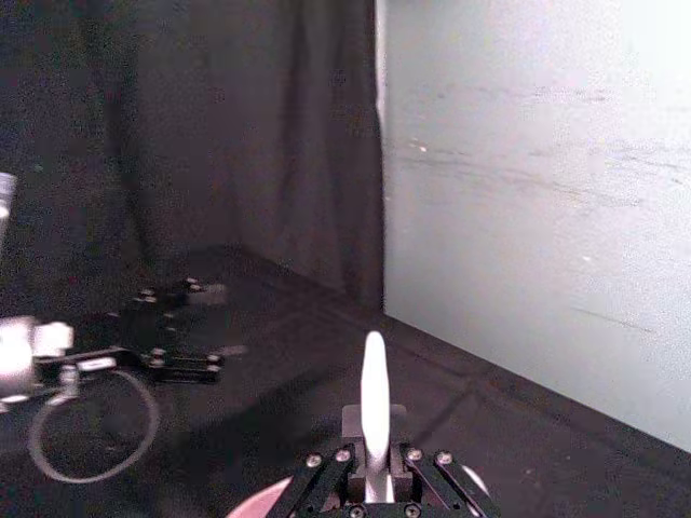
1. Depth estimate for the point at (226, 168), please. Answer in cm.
roughly 80.7 cm
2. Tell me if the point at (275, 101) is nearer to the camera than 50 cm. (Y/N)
N
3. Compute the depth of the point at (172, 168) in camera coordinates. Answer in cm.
roughly 75.4 cm
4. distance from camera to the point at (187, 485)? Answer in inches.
roughly 13.9 in
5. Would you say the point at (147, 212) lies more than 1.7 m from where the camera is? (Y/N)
N
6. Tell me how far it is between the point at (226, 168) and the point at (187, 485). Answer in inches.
roughly 23.1 in
